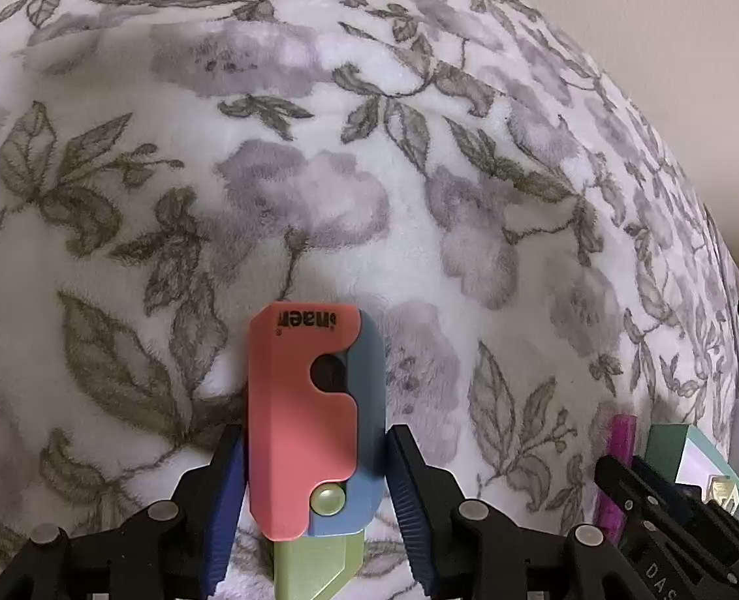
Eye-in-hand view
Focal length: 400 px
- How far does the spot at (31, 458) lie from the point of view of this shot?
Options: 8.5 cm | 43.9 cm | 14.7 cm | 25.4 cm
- 8.5 cm
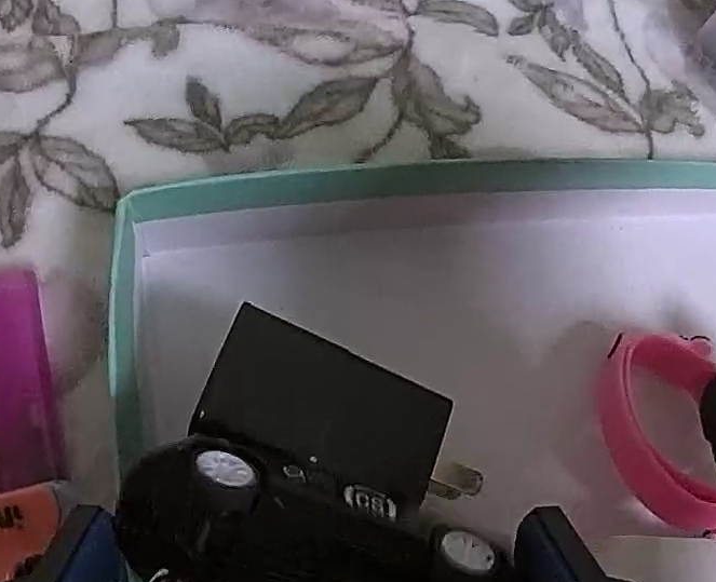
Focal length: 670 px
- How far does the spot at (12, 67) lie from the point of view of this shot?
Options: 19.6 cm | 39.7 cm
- 19.6 cm
